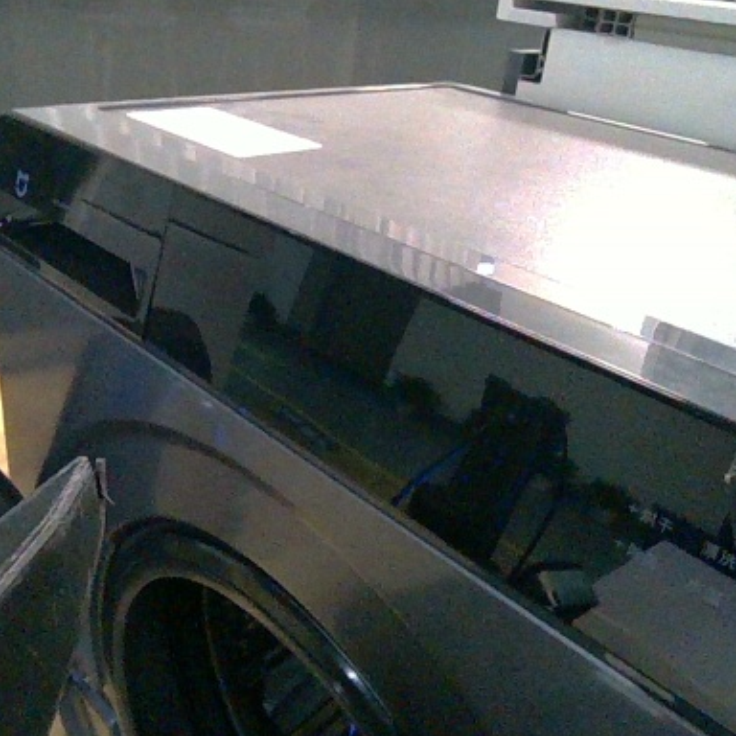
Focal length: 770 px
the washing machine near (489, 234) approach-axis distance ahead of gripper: 263 mm
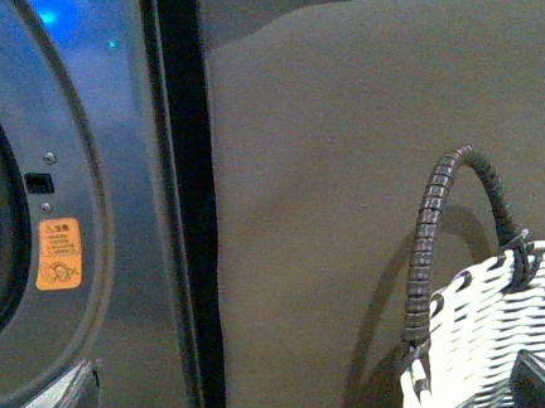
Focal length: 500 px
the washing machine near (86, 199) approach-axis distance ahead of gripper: 250 mm
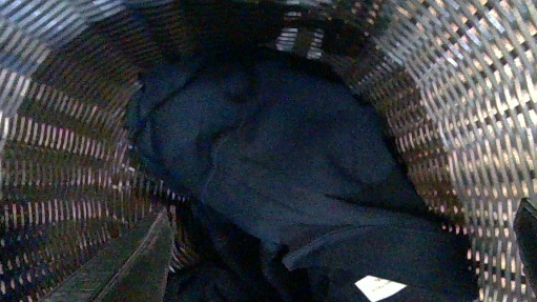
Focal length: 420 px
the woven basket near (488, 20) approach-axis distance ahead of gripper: 153 mm
